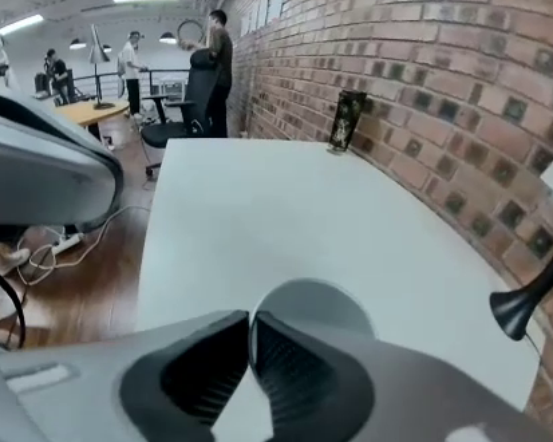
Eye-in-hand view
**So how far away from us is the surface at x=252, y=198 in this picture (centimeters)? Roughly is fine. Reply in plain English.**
From where the picture was taken, the surface at x=252, y=198 is about 36 centimeters away.

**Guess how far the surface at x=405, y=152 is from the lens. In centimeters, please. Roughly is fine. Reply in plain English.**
The surface at x=405, y=152 has a depth from the camera of 51 centimeters.

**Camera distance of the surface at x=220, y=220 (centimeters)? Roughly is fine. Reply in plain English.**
The camera is separated from the surface at x=220, y=220 by 30 centimeters.

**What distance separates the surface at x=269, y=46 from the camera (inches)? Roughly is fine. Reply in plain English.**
The surface at x=269, y=46 lies at roughly 47 inches from the camera.

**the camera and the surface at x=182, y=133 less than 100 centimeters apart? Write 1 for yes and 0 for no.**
0

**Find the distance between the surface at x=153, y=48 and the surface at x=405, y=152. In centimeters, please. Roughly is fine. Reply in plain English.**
The distance separating the surface at x=153, y=48 and the surface at x=405, y=152 is roughly 560 centimeters.

